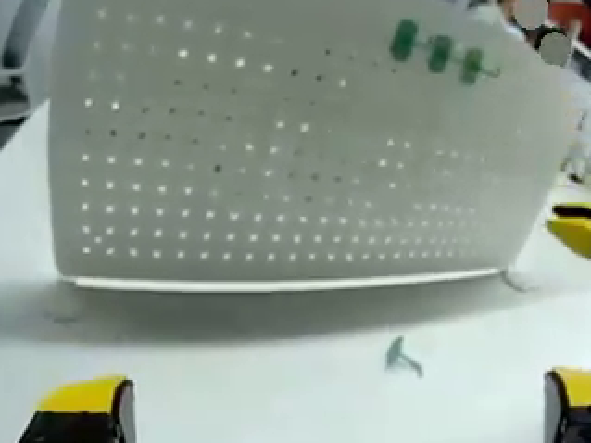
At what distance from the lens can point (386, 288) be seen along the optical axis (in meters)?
0.536

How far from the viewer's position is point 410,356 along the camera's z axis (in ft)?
1.390

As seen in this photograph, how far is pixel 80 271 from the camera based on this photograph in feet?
1.247

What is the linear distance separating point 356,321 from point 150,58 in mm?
361

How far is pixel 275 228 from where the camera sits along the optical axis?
16.97 inches

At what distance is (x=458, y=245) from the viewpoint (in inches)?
21.93

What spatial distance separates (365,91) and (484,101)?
17.0cm

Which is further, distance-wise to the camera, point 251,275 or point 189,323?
point 251,275

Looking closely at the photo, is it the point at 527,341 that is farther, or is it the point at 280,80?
the point at 527,341

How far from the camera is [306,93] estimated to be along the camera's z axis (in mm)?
357

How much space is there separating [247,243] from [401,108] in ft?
0.726

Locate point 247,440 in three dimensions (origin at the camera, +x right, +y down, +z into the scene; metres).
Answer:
(-0.044, 0.184, 0.294)

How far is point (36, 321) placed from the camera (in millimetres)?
327

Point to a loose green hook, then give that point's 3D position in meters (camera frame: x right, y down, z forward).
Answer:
[399, 354], at (0.113, 0.151, 0.415)

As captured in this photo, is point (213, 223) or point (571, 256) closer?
point (213, 223)

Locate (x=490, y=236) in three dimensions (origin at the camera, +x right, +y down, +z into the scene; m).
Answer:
(0.310, 0.027, 0.577)

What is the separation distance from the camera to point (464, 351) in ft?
1.462

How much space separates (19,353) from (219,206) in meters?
0.255
